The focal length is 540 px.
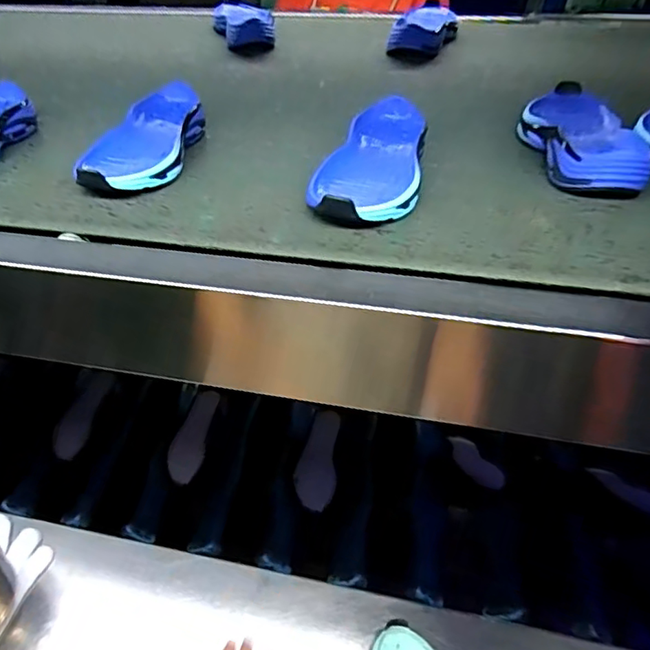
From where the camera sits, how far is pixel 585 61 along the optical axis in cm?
81.9

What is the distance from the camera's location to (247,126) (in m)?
0.61

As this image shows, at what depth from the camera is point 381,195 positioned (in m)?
0.47

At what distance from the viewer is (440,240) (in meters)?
0.44

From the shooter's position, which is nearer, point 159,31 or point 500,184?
point 500,184

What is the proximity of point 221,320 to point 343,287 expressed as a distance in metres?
0.47

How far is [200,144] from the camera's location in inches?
22.18

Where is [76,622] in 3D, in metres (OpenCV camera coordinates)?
(-0.288, 0.346, 0.555)

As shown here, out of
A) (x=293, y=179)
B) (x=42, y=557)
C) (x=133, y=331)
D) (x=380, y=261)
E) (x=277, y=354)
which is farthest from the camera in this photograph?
(x=277, y=354)

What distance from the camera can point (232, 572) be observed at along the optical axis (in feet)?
2.05

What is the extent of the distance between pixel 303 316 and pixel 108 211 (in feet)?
1.40

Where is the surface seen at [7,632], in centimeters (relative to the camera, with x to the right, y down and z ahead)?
(-36.2, 35.2, 53.0)

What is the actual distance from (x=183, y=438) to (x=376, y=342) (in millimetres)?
324

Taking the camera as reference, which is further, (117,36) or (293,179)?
(117,36)

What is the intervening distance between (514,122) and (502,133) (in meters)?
0.03

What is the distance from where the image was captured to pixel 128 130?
1.754 ft

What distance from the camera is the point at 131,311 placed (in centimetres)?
74.2

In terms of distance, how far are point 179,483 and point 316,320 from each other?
31.9 centimetres

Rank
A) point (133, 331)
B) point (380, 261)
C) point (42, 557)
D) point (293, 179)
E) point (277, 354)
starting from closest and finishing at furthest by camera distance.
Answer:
point (380, 261)
point (293, 179)
point (42, 557)
point (133, 331)
point (277, 354)

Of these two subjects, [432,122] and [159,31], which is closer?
[432,122]

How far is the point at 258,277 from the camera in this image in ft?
1.23

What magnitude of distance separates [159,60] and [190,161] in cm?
34.7

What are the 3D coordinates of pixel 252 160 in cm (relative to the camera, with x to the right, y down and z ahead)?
(-7.6, -15.5, 54.1)
